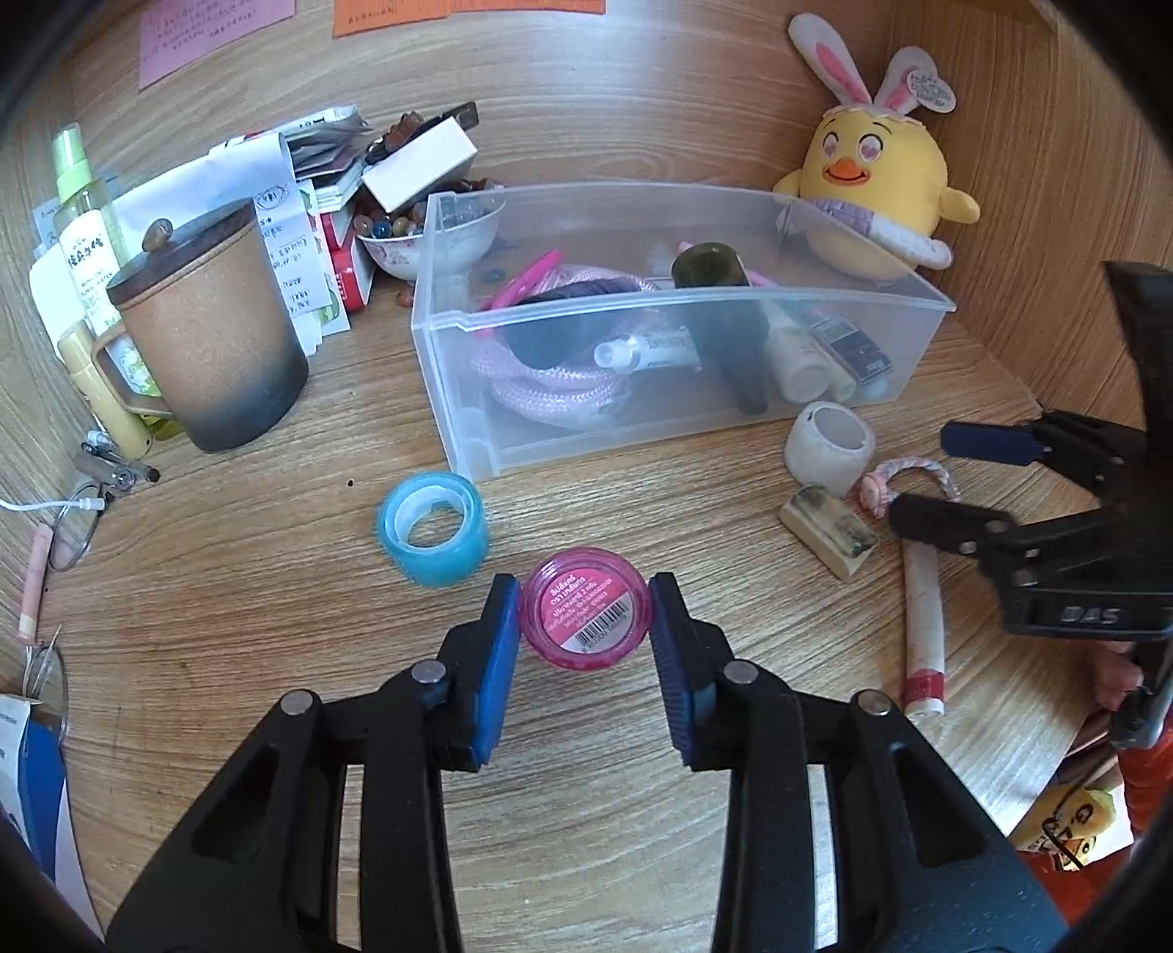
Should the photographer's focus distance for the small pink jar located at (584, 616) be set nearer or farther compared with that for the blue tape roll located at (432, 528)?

Nearer.

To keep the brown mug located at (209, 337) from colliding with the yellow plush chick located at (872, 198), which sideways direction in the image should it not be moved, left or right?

Right.

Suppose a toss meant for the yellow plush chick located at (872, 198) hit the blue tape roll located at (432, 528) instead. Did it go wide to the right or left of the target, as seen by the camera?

Left.

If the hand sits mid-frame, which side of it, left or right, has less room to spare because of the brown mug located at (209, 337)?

Left.

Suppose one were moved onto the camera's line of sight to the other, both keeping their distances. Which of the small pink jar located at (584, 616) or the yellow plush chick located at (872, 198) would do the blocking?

The small pink jar.

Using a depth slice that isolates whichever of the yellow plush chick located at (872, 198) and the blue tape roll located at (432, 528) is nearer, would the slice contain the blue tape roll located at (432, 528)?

Yes.

